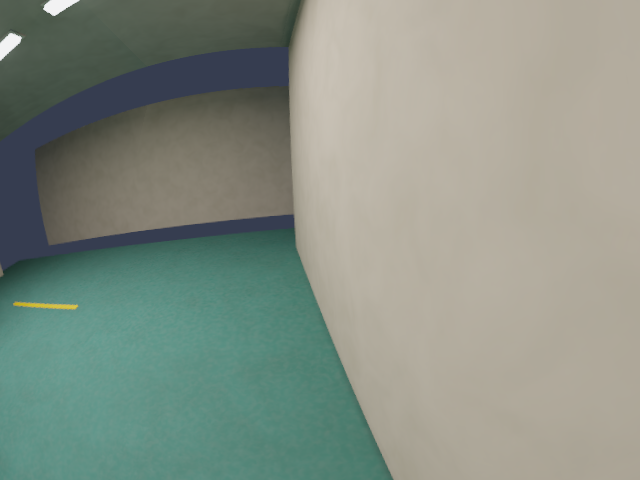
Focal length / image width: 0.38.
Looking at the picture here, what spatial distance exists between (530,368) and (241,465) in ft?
4.502

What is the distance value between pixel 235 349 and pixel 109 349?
131.3cm

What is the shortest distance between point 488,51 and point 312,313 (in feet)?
7.460

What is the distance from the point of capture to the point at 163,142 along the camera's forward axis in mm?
5035

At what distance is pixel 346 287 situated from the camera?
53.75 inches

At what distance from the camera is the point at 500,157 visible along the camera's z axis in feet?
1.074

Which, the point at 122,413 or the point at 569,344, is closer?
the point at 569,344

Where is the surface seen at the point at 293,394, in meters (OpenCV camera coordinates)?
(-0.173, 1.011, 1.357)

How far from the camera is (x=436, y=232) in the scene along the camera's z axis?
549 mm

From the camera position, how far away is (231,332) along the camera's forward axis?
6.425 ft

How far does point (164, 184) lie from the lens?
211.82 inches

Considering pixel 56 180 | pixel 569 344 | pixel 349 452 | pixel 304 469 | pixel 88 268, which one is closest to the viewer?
pixel 569 344

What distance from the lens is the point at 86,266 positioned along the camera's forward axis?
3.200 meters

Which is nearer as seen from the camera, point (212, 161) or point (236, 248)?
point (236, 248)

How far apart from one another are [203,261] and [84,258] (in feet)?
11.341

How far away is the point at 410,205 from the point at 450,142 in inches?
9.29

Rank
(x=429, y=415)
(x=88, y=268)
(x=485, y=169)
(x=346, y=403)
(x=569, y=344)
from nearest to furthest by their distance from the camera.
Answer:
(x=569, y=344), (x=485, y=169), (x=429, y=415), (x=346, y=403), (x=88, y=268)

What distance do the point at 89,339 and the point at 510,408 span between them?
10.138 ft

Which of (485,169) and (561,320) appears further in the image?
(485,169)

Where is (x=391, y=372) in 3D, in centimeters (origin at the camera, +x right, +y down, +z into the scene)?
(28.4, 52.6, 83.5)

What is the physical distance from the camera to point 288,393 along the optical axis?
53.70 inches

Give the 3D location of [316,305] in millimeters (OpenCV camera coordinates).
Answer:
(-35, 660, 2379)

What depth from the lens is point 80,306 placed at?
2.006 metres
